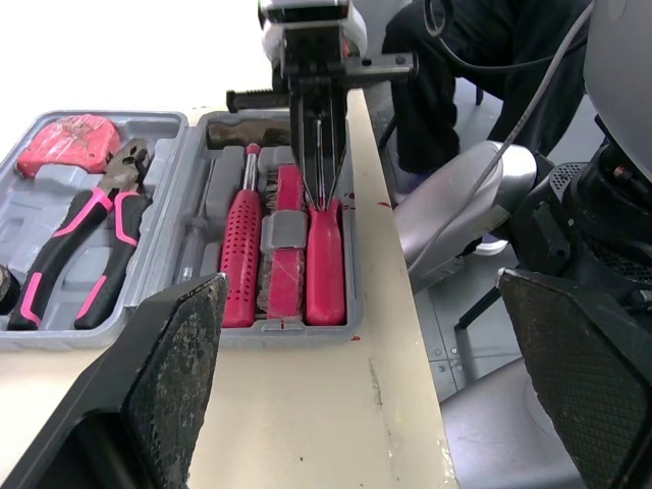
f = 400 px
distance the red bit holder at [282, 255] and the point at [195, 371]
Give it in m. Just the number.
0.151

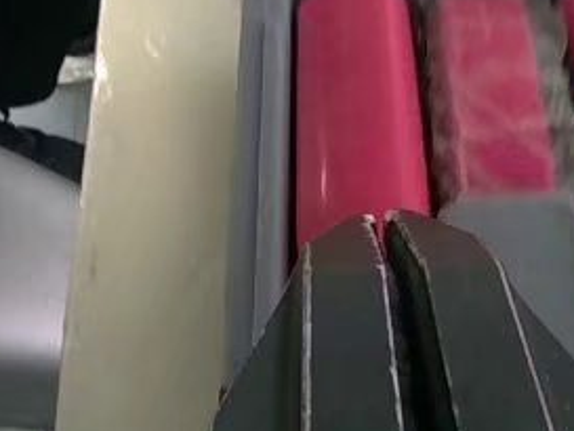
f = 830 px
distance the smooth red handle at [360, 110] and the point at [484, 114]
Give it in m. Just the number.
0.020

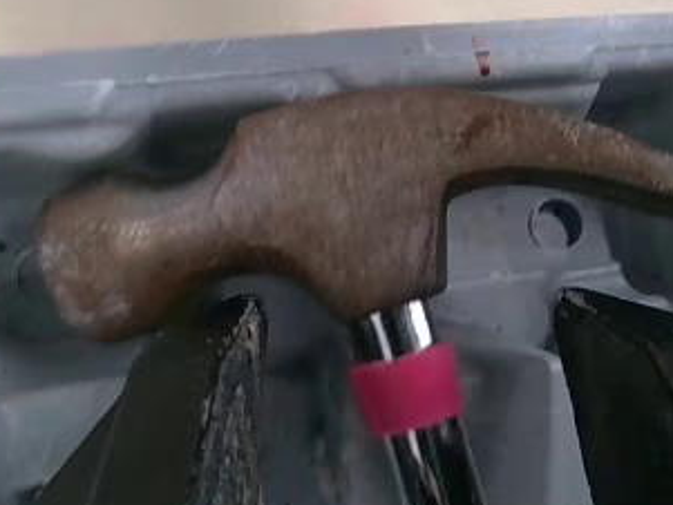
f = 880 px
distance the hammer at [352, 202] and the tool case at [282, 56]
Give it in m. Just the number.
0.022

